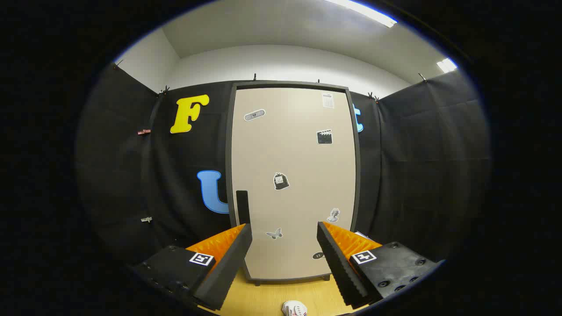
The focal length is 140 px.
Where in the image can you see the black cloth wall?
(417, 167)

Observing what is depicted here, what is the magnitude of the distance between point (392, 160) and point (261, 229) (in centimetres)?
104.3

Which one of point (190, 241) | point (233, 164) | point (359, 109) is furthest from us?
point (359, 109)

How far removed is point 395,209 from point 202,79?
6.188 ft

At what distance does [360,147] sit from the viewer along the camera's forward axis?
1.001 m

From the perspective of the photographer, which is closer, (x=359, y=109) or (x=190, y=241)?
(x=190, y=241)

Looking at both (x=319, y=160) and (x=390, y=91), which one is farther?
(x=390, y=91)

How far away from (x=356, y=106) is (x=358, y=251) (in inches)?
48.59

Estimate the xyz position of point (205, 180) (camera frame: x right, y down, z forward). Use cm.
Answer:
(-47.7, 11.6, 76.8)

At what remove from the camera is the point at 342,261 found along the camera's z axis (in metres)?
0.074

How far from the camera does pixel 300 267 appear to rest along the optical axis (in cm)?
37.5

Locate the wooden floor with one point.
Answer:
(285, 294)

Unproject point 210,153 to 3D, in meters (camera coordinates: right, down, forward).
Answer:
(-0.449, -0.072, 0.784)

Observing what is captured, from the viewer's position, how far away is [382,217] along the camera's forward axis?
88.9 centimetres

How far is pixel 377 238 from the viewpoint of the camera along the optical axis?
871mm

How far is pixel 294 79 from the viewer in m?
0.948

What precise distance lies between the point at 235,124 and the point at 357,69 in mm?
1524

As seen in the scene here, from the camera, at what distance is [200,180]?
764 millimetres

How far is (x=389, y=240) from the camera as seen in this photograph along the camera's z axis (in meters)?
0.743
